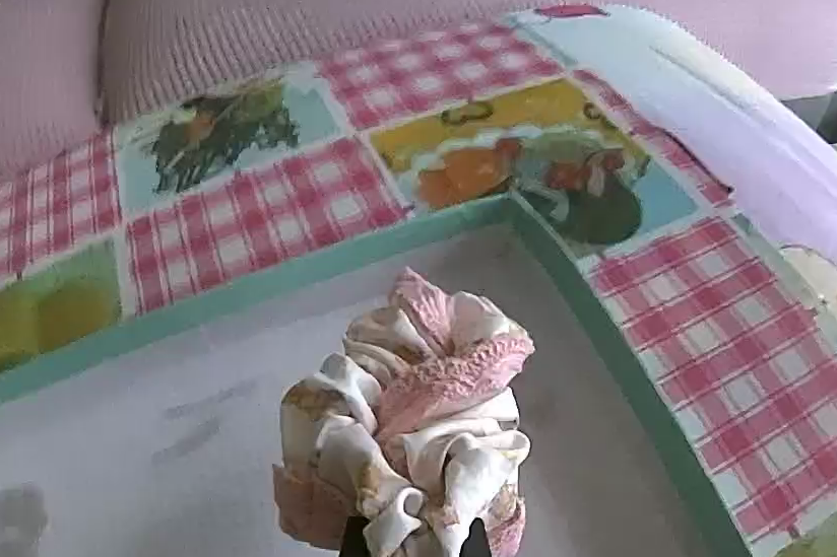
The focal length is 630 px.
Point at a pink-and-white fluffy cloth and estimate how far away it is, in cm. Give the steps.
Position in the image: (403, 432)
Edge pixels: (274, 491), (523, 505)
Apparent span = sqrt((523 - 274)**2 + (505 - 491)**2) = 249 px
True span ~ 5.2 cm
Depth = focal length * true span / apparent span = 630 * 5.2 / 249 = 13.2 cm
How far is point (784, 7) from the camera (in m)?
0.469
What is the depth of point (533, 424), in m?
0.201
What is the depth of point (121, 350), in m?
0.212
